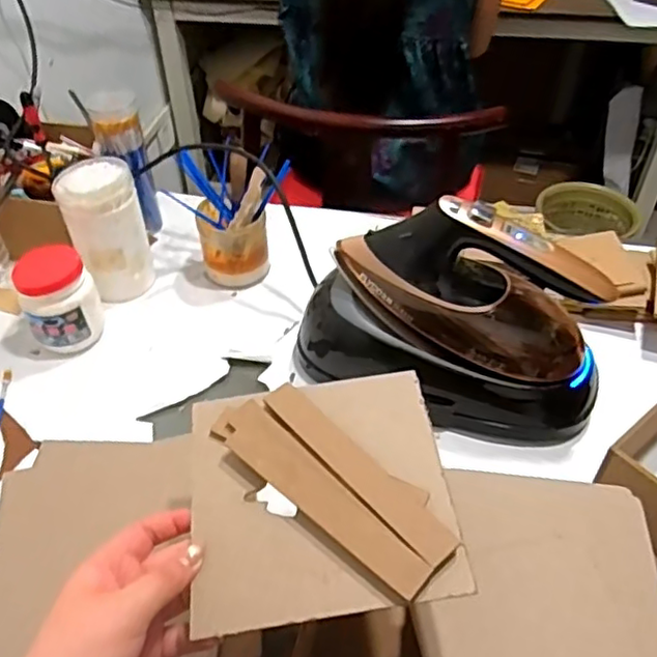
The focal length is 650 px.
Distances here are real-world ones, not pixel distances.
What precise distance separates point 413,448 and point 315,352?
261 millimetres

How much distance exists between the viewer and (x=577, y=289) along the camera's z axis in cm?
56.5

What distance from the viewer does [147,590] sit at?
369 millimetres

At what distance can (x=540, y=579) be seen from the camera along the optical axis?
45.6 cm

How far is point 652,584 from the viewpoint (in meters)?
0.447

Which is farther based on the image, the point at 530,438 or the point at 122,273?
the point at 122,273

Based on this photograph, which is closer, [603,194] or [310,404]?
[310,404]

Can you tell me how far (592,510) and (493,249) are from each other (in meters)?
0.230

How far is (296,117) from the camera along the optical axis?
1.088 meters

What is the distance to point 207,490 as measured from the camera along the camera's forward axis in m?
0.438

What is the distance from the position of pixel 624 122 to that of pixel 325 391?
5.934 feet

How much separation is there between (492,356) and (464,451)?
0.095 metres

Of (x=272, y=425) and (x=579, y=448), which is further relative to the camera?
(x=579, y=448)

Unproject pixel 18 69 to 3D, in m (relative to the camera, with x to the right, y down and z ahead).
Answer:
(-0.584, -0.486, 1.216)

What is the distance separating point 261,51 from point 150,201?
1.175m

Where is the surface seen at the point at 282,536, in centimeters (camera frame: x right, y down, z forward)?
(-2.9, 13.2, 41.2)

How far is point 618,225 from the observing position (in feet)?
5.531

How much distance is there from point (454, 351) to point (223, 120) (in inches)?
62.29

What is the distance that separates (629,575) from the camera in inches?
17.81

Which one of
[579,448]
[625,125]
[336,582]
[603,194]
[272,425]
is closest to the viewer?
[336,582]

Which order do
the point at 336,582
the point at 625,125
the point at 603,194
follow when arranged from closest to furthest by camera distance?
the point at 336,582 → the point at 603,194 → the point at 625,125

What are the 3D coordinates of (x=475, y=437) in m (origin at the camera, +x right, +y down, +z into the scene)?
(0.143, 0.107, 0.632)

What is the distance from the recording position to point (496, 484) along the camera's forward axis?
50.5 centimetres
